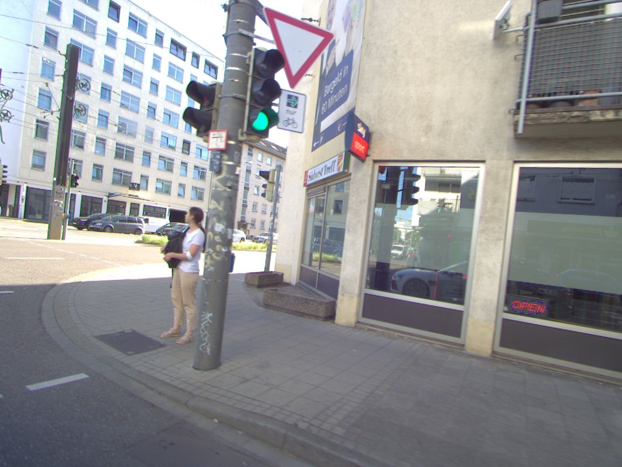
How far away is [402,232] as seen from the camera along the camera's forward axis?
598cm

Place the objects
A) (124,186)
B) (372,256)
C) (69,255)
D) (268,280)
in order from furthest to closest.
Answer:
(124,186)
(69,255)
(268,280)
(372,256)

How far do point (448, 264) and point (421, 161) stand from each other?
5.04ft

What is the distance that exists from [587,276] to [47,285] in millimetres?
9103

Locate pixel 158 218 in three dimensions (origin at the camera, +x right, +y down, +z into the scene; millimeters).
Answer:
(-17873, -1644, 44789)

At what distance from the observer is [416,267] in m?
5.85

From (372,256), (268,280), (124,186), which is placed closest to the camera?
(372,256)

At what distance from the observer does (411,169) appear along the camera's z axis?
6230 mm

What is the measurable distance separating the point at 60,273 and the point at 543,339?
9.87 meters

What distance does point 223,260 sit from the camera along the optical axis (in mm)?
3928

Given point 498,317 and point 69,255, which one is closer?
point 498,317

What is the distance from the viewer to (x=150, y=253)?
54.3 ft

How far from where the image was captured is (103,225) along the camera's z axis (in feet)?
98.7

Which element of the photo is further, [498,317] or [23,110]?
[23,110]

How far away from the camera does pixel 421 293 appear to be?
6.14 metres

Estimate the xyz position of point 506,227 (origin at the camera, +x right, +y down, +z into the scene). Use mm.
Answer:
(2650, -83, 5211)

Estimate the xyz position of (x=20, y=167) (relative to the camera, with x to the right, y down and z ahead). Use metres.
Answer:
(-26.89, -5.84, 35.56)

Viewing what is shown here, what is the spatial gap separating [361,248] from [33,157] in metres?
41.2

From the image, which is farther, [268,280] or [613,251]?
[268,280]

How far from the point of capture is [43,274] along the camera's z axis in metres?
8.56

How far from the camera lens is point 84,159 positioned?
40.4 m

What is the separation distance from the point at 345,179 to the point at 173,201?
46510mm

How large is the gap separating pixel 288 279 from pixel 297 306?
4.67m
